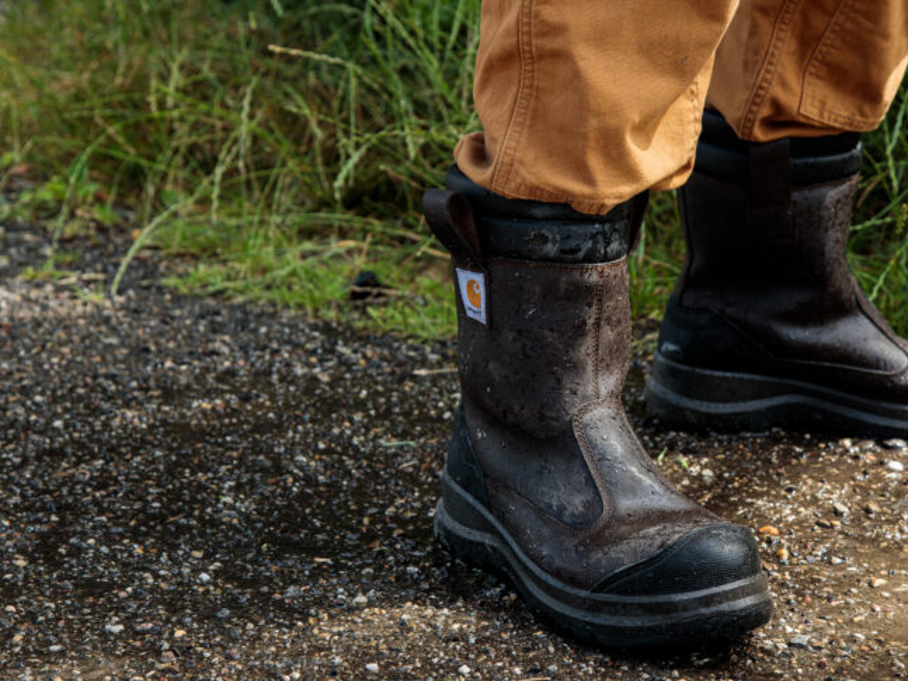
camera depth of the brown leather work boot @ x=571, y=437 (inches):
44
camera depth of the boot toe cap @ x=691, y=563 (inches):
41
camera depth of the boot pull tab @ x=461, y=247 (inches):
43
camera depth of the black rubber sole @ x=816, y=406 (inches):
54
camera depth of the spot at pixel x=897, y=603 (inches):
44
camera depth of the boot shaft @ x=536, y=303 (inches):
43
